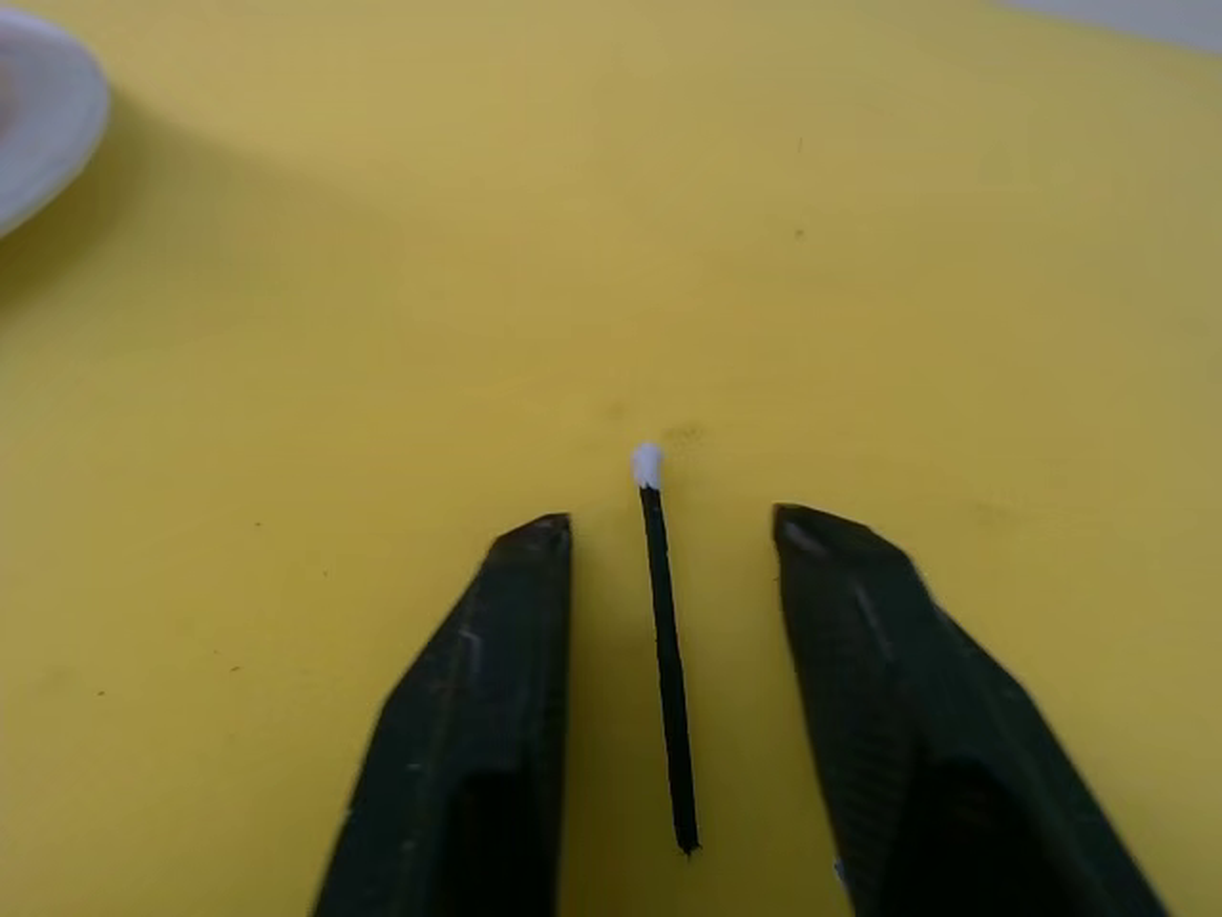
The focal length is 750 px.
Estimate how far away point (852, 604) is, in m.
0.07
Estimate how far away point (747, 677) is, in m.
0.09
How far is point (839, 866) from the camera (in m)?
0.08
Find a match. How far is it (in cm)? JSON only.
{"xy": [663, 640], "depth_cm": 9.6}
